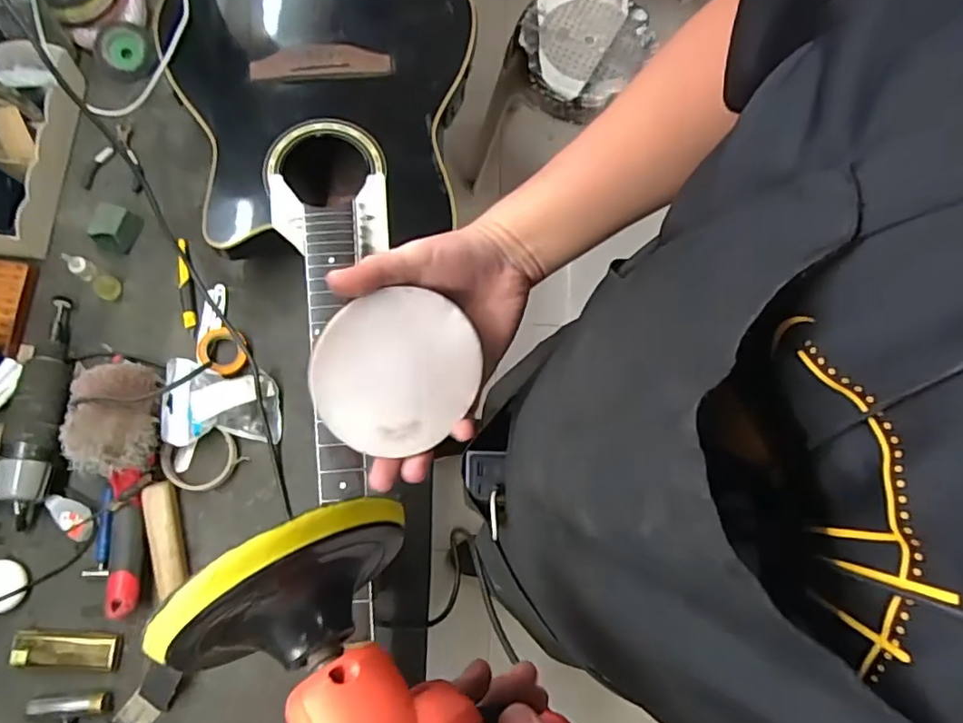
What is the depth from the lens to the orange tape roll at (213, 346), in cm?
70.8
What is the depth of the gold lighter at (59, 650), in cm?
63.0
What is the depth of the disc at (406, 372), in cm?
40.7
